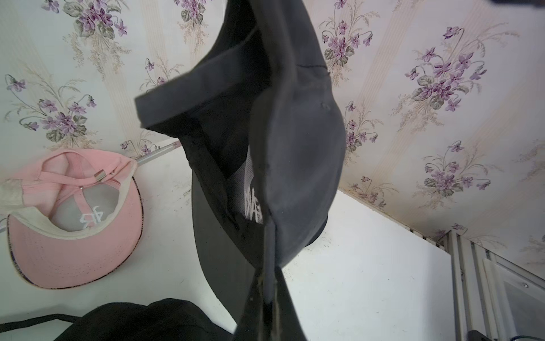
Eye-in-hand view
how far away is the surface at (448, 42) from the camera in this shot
36 centimeters

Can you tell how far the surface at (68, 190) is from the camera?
38 centimeters

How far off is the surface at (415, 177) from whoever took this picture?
48 centimeters

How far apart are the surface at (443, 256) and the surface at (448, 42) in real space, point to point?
42 centimeters

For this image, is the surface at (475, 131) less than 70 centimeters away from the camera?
yes

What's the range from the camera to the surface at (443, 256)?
43 centimeters

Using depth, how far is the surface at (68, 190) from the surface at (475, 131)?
82 centimeters

